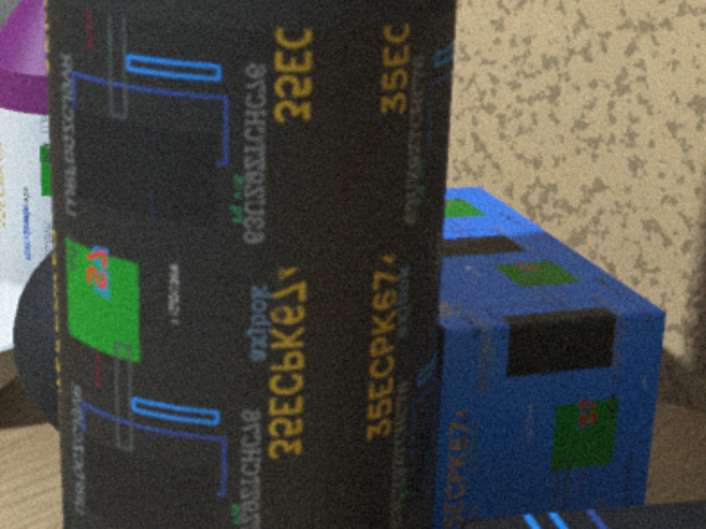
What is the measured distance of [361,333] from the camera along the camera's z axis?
12.85 inches

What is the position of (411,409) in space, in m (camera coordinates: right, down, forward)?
(0.013, 0.033, 0.346)

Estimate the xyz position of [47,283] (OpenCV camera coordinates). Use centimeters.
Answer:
(-8.6, 0.6, 44.5)

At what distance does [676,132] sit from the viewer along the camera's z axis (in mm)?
500

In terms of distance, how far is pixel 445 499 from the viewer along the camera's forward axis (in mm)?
397

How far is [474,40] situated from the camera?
1.759 feet

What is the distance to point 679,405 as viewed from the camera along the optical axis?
0.52m

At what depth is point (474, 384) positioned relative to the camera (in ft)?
1.27

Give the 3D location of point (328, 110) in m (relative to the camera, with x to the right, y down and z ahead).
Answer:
(-0.005, -0.030, 0.307)

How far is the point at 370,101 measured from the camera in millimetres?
311

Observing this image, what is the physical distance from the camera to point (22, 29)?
21.30 inches

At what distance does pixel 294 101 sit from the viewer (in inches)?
11.96
